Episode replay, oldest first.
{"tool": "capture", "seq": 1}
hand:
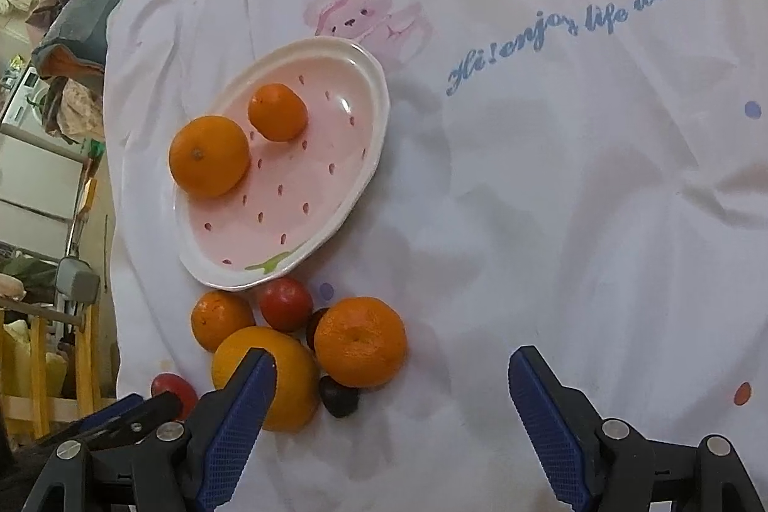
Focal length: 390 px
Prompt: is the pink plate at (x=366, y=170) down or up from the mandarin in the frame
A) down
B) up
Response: B

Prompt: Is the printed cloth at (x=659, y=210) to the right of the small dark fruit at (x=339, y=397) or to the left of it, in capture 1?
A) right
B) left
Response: A

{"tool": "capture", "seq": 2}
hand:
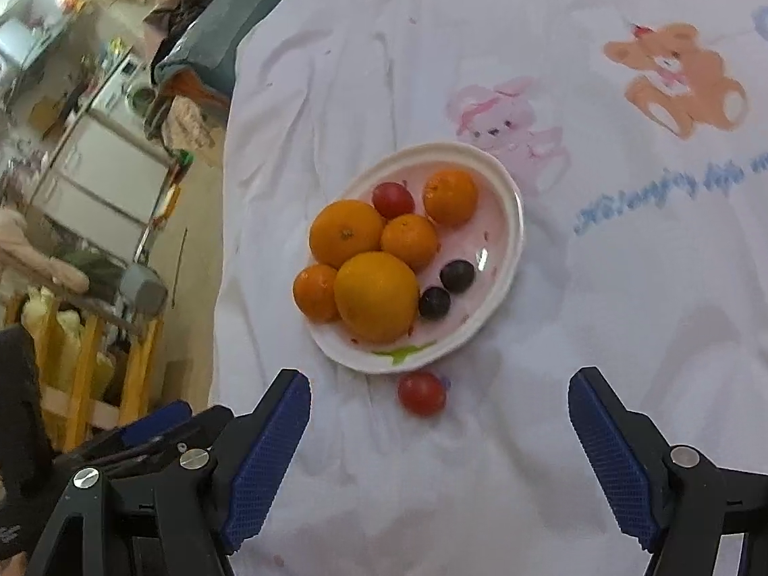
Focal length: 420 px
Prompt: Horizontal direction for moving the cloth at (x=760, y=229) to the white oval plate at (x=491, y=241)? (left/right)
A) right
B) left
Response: B

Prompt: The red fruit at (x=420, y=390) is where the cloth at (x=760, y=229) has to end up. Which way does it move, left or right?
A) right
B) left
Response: B

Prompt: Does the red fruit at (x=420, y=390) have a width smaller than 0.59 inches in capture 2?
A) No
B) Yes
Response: A

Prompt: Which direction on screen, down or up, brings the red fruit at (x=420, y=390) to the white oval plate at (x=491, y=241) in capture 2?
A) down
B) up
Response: B

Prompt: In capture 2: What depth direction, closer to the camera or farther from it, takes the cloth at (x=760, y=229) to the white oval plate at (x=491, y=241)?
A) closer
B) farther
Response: B

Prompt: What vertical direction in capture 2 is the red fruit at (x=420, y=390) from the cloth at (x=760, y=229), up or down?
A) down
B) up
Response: A

